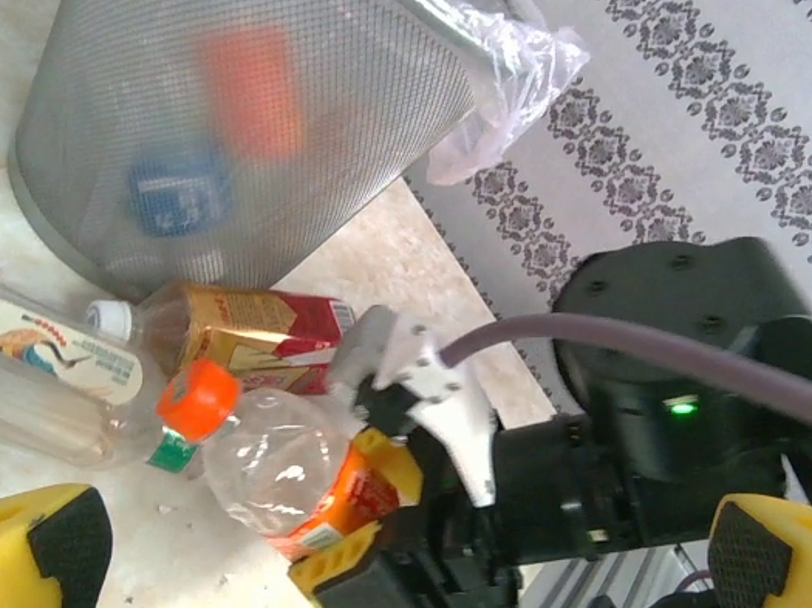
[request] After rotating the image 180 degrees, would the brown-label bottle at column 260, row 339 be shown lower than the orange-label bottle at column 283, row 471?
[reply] Yes.
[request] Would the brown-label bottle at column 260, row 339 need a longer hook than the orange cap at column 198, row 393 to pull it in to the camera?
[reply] Yes.
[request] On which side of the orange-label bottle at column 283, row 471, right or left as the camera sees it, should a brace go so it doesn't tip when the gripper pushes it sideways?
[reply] Left.
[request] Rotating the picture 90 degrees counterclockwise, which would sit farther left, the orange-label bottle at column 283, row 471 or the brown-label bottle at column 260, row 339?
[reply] The brown-label bottle.
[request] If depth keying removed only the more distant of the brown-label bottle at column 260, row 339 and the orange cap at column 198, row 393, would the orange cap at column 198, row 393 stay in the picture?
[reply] Yes.
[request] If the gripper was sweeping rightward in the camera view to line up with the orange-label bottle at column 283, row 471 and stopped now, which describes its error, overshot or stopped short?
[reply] Overshot.
